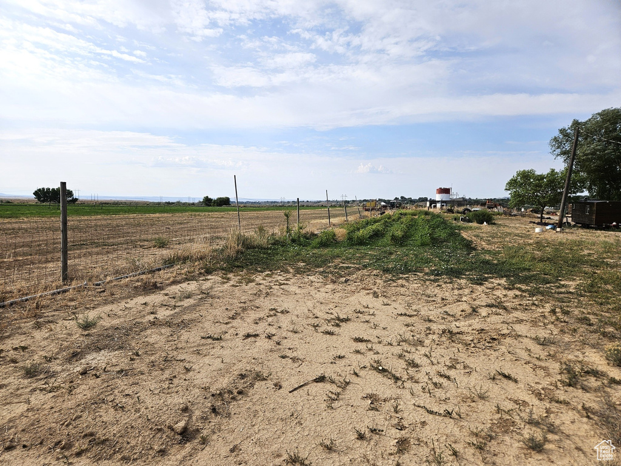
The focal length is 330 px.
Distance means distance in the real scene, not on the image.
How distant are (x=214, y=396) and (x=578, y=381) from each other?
4.21 metres

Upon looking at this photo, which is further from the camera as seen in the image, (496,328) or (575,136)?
(575,136)

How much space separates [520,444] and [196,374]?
11.6 ft

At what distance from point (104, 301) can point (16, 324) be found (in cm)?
144

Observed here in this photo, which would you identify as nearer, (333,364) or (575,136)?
(333,364)

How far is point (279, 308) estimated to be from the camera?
6.75 metres

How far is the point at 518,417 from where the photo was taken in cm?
329

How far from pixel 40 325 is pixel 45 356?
1245 mm

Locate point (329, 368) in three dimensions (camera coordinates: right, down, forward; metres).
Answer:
(0.25, 1.78, 4.36)

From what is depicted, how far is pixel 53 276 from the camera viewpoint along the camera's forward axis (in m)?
8.71

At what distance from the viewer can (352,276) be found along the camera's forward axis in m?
9.65

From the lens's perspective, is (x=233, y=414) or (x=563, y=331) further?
(x=563, y=331)

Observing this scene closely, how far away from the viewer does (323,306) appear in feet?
22.9

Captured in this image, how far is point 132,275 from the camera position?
847 centimetres

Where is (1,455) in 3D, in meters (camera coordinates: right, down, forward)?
(-2.65, 1.91, 2.85)

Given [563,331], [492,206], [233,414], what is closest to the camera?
[233,414]

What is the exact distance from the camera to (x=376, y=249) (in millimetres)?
14367

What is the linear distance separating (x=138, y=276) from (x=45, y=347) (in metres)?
3.94

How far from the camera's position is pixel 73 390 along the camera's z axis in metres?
3.71

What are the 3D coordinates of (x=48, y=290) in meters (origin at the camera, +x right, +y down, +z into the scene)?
(-5.44, 1.20, 6.88)

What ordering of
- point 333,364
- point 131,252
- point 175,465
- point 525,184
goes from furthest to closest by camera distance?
point 525,184 → point 131,252 → point 333,364 → point 175,465

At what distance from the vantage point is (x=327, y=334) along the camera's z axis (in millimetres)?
5457

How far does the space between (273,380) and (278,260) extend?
7.77 metres
